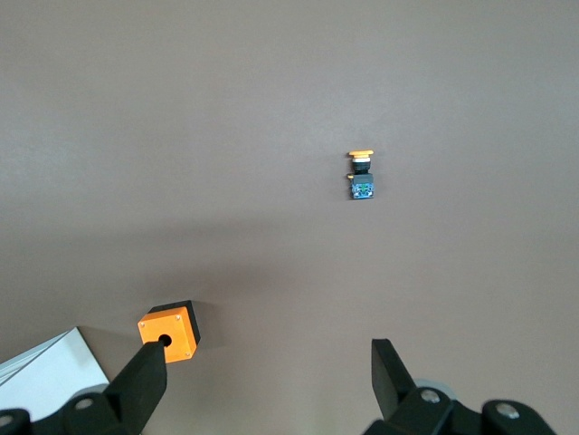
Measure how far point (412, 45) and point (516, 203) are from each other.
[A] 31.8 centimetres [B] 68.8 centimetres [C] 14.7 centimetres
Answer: [A] 31.8 centimetres
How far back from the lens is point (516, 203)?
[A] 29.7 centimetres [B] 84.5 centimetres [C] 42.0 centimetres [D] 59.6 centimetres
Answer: [D] 59.6 centimetres
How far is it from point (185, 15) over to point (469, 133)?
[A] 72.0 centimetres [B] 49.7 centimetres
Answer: [B] 49.7 centimetres
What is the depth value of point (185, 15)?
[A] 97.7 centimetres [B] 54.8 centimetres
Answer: [B] 54.8 centimetres
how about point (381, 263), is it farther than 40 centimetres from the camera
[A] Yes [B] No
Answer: [A] Yes
